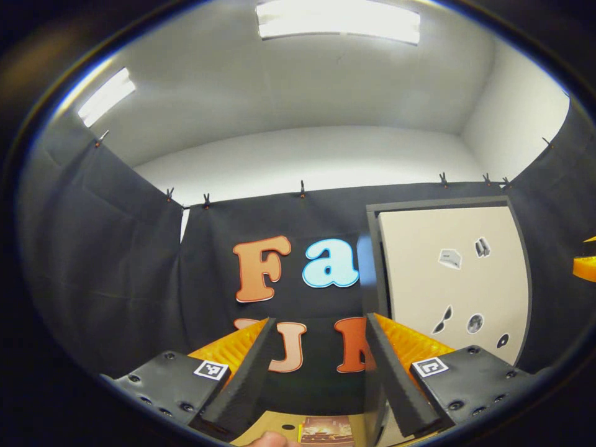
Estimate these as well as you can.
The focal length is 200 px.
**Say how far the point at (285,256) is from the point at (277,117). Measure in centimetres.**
203 cm

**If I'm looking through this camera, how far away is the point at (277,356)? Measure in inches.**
That's 25 in.

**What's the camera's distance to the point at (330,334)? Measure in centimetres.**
Close to 64 cm.

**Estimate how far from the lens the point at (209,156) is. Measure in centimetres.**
About 223 cm.

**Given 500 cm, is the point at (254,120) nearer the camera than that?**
Yep.

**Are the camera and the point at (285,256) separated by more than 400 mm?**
Yep.

